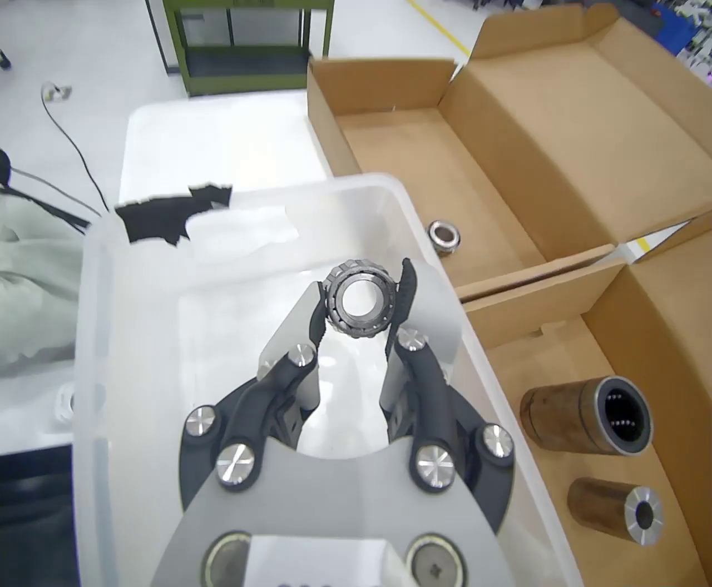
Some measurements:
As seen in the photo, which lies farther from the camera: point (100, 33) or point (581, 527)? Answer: Point (100, 33).
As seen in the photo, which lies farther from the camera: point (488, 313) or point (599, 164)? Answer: Point (599, 164).
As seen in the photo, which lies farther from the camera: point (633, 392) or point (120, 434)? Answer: Point (633, 392).
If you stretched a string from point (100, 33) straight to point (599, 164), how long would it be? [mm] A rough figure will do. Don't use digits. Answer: Two thousand six hundred forty millimetres.
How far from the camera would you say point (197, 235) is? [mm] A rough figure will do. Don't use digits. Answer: One hundred eighty millimetres.
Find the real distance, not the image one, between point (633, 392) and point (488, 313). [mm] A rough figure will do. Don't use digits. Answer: One hundred nine millimetres.
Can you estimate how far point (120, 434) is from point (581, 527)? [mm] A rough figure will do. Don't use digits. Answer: Three hundred twenty-four millimetres.
